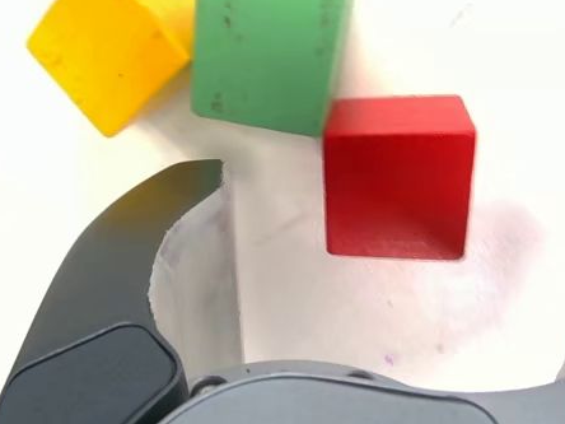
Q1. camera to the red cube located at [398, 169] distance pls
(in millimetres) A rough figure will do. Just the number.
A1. 137

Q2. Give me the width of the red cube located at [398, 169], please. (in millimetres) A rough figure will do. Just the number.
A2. 39

